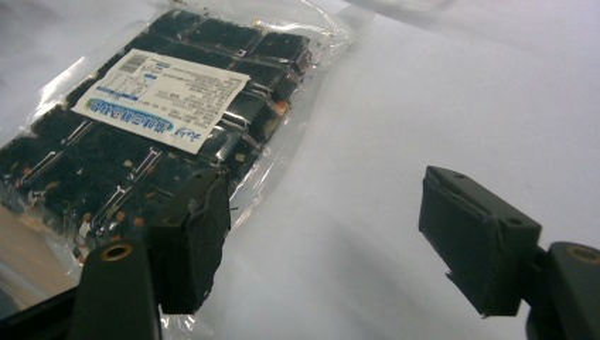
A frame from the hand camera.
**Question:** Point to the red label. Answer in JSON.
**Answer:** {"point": null}

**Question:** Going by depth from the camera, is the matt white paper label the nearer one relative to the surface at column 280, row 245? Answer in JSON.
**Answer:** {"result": false}

